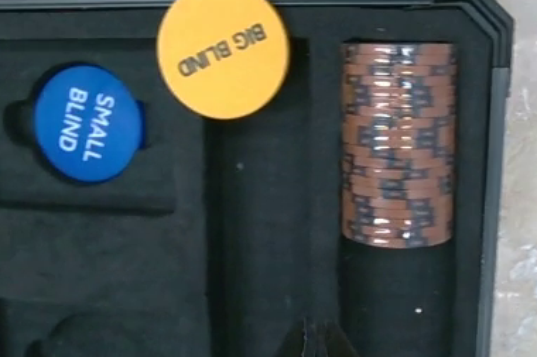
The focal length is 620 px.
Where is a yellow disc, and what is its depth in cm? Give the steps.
Location: (221, 35)
Opposite edges: (157, 50), (288, 50)
Size in the image = 288 - 157 = 131 px
Physical size ≈ 4.8 cm
Depth = focal length × physical size / size in the image = 620 × 4.8 / 131 = 22.7 cm
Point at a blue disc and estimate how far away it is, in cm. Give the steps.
Location: (88, 120)
Opposite edges: (46, 83), (127, 164)
Size in the image = √((127 - 46)² + (164 - 83)²) = 115 px
Physical size ≈ 4.8 cm
Depth = focal length × physical size / size in the image = 620 × 4.8 / 115 = 25.9 cm
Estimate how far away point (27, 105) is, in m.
0.259
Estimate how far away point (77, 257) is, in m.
0.247
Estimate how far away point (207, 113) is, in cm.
22.2
